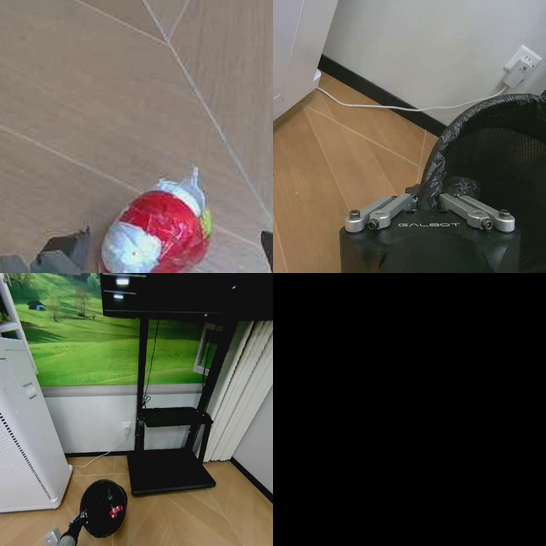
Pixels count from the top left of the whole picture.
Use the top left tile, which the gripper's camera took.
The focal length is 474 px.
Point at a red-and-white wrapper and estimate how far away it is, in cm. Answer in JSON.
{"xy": [156, 234], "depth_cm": 25.2}
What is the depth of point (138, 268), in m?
0.246
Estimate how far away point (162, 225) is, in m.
0.255
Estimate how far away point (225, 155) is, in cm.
36.2
